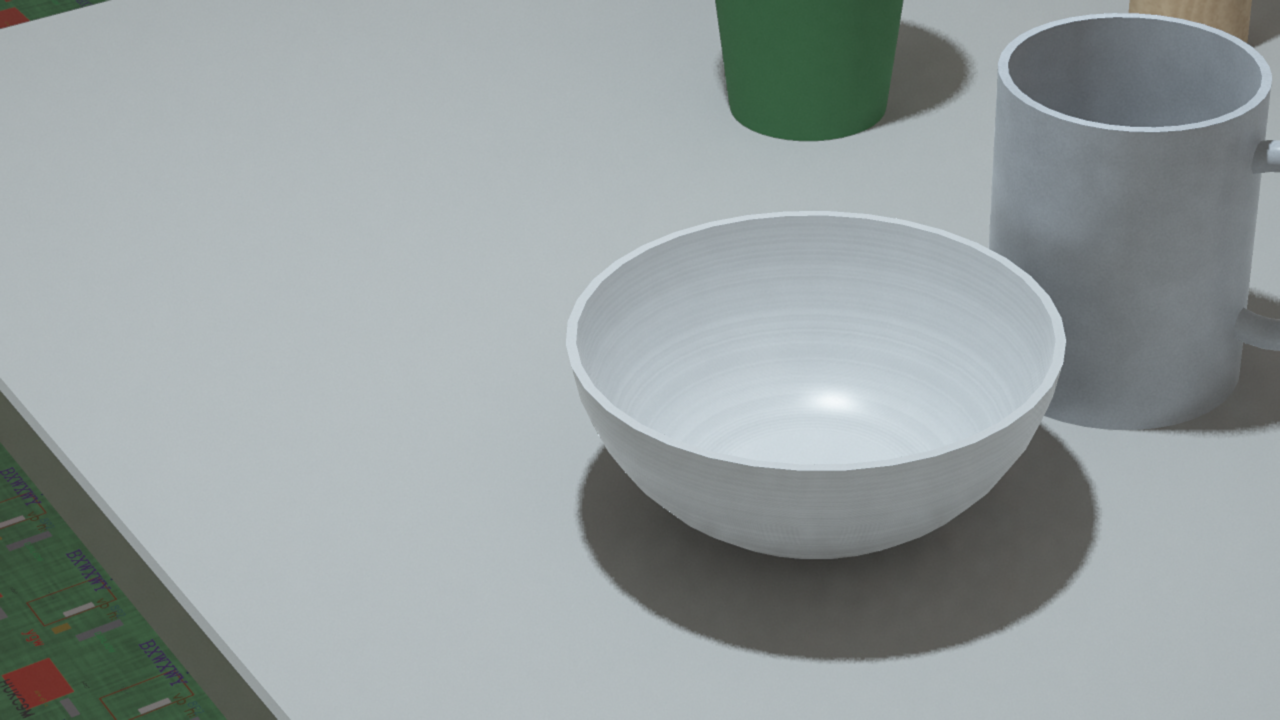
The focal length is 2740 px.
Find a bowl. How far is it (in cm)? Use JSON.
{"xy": [815, 376], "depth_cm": 86.9}
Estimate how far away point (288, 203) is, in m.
1.000
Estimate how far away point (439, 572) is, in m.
0.805
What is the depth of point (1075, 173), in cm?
82.0
